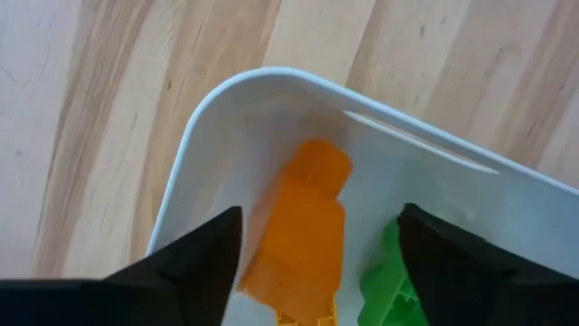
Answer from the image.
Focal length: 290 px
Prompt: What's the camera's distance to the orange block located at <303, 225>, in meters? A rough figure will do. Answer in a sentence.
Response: The z-distance from the camera to the orange block located at <303, 225> is 0.11 meters.

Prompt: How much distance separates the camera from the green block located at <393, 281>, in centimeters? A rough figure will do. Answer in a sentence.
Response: The green block located at <393, 281> appears at a camera distance of 14 centimeters.

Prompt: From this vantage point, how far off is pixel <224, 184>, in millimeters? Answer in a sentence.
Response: Relative to the camera, pixel <224, 184> sits at a depth of 157 millimeters.

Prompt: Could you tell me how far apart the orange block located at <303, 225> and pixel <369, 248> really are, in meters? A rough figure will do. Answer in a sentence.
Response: distance from the orange block located at <303, 225> to pixel <369, 248> is roughly 0.08 meters

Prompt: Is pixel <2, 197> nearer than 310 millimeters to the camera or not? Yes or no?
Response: yes

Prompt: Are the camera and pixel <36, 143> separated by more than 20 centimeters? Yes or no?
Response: no

